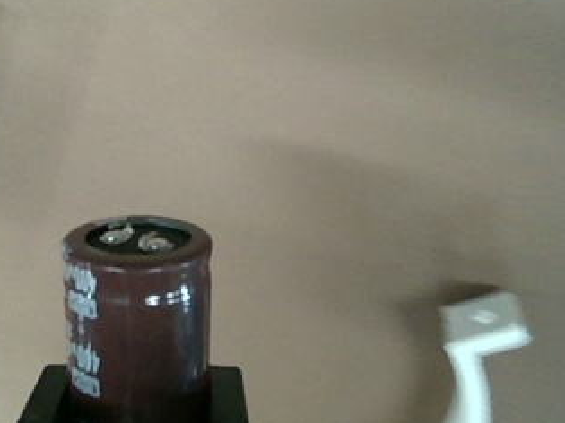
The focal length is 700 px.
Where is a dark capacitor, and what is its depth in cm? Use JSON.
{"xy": [137, 377], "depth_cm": 13.3}
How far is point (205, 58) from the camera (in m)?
0.254
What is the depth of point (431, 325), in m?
0.273
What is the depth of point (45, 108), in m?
0.273
